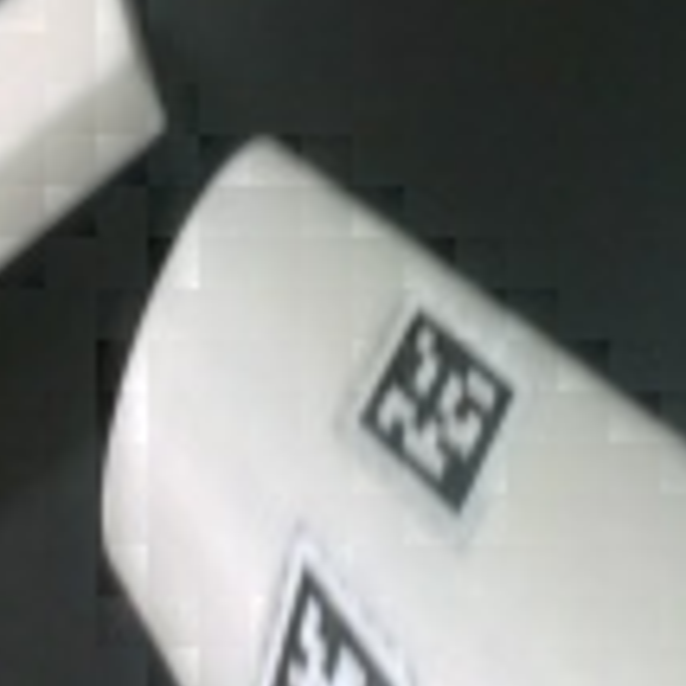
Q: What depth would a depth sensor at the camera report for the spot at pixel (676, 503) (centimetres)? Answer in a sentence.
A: Measured from the camera, the spot at pixel (676, 503) is 16.6 cm away.
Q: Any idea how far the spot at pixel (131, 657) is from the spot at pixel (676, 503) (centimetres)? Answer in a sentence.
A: From the spot at pixel (131, 657) to the spot at pixel (676, 503) it is 13.2 cm.
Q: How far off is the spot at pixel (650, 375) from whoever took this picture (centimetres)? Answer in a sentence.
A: The spot at pixel (650, 375) lies at roughly 23.8 cm from the camera.
